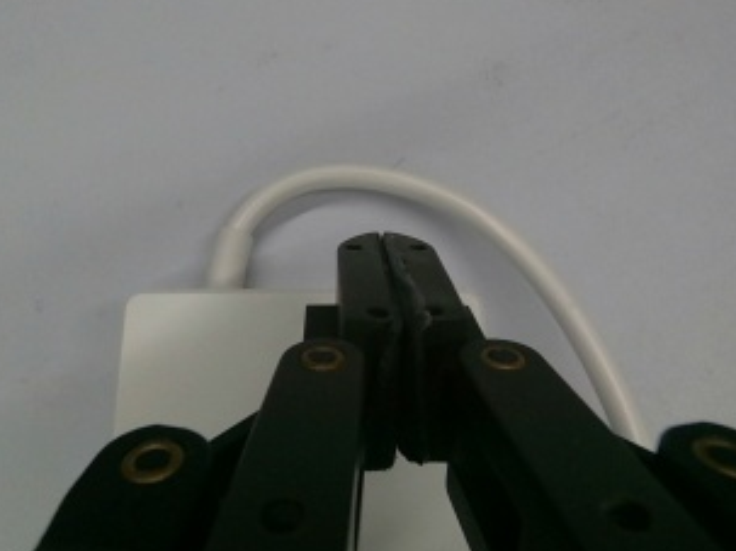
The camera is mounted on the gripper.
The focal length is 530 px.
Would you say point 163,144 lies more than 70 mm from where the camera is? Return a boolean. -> True
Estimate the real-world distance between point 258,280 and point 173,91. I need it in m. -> Approximately 0.070 m.
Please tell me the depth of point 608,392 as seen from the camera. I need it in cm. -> Approximately 12.5 cm.
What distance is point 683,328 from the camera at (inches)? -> Approximately 6.4 in.
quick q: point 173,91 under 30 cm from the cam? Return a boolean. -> True
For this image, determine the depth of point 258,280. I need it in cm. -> Approximately 14.9 cm.
